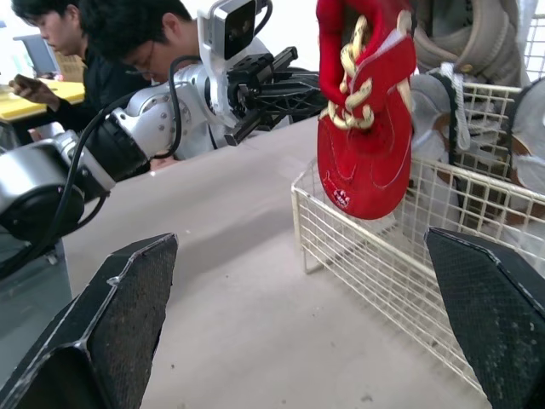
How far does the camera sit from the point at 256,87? 11.4 in
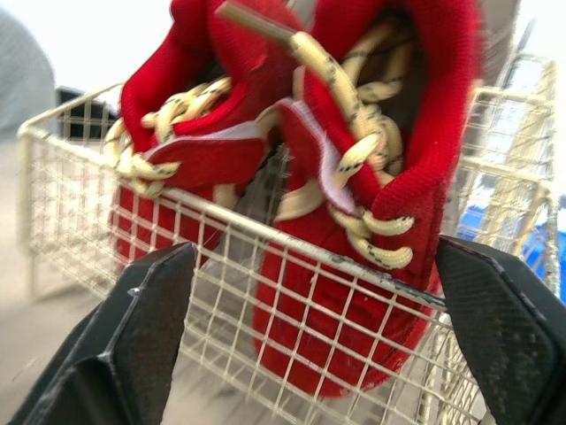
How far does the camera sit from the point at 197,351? 7.8 in
